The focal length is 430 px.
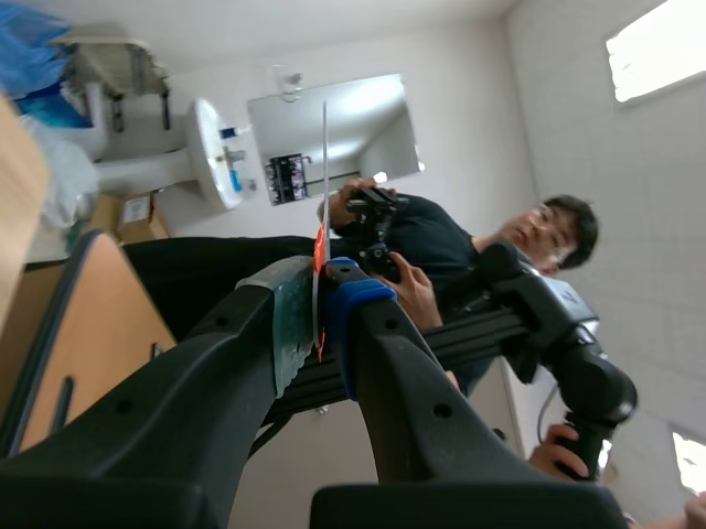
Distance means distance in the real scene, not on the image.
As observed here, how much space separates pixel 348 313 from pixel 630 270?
209.2 centimetres

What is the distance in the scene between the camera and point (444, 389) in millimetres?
70

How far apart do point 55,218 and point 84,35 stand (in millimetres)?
753

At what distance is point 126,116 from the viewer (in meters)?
2.265

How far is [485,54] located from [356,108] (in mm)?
781

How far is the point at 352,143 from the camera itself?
2.615m

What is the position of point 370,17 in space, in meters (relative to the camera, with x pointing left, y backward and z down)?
(-0.048, -2.078, -1.190)

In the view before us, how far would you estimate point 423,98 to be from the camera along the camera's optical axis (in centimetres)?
241.1

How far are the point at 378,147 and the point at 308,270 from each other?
258.8 centimetres

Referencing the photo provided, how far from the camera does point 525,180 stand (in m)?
2.531

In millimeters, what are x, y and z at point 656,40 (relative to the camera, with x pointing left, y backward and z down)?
(-1017, -1458, -761)

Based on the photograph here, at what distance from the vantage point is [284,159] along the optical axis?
8.197ft

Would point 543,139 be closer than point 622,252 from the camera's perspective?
No

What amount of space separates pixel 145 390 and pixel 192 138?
2237 mm

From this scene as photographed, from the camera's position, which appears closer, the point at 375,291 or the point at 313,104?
the point at 375,291

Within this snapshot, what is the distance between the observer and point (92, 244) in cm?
58.0

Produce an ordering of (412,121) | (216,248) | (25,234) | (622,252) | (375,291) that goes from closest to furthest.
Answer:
(375,291)
(25,234)
(216,248)
(622,252)
(412,121)

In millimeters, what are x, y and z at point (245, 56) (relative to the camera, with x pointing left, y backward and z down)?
(606, -2265, -1086)

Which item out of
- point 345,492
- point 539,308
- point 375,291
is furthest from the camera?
point 539,308

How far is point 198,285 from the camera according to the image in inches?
37.99

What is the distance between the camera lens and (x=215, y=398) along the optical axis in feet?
0.250

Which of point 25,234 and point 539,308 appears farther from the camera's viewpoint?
point 539,308

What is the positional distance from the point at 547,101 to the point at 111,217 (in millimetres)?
2176
